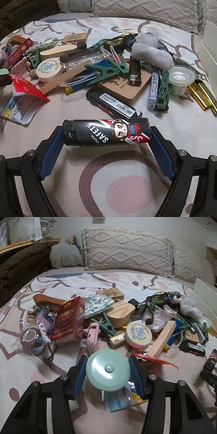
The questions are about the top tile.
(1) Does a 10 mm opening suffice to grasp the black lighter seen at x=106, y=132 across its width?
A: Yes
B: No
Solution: B
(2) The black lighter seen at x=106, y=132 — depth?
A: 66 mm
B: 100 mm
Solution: B
